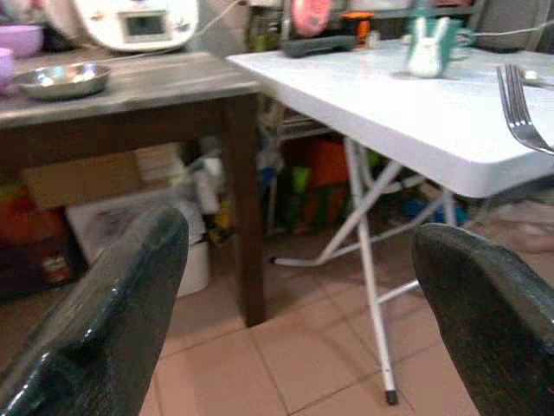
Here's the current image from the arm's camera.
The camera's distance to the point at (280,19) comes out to 0.94 m.
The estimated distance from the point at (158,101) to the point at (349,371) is 0.79 m.
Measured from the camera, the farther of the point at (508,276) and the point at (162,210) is the point at (162,210).
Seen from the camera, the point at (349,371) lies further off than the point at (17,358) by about 0.87 m.
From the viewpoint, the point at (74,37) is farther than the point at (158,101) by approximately 0.40 m.
